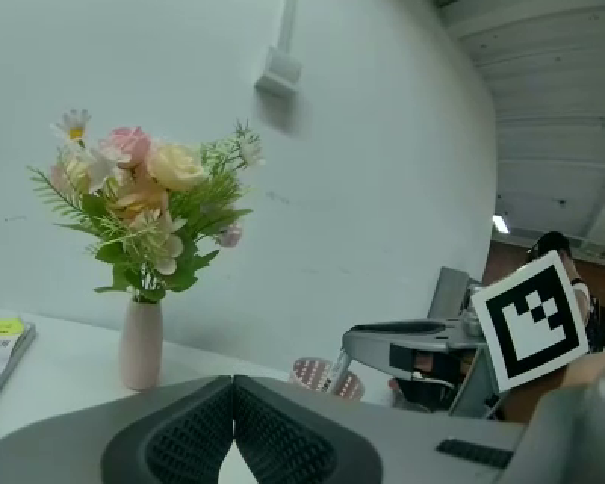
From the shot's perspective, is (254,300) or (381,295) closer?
(254,300)

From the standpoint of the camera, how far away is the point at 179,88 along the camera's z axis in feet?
1.182

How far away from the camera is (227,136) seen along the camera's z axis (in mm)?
429

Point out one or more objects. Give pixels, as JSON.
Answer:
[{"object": "pen holder", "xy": [324, 377]}]

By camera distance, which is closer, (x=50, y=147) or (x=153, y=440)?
(x=153, y=440)

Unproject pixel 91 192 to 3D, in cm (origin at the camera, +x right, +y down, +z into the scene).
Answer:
(-14.4, -4.0, 11.6)

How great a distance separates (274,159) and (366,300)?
0.529 meters

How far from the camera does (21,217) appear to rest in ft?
0.681

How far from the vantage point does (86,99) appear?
26.0 centimetres

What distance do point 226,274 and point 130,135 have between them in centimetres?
36.5

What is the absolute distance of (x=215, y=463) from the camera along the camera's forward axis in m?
0.068

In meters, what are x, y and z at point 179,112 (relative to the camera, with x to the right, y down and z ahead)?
(-0.217, -0.256, 0.367)

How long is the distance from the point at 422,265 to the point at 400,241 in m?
0.237

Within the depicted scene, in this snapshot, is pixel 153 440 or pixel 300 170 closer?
pixel 153 440

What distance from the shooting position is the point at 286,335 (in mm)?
579

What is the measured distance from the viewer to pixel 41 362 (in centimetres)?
15.8

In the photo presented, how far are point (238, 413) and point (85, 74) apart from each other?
0.554 m

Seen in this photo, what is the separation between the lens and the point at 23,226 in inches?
8.28
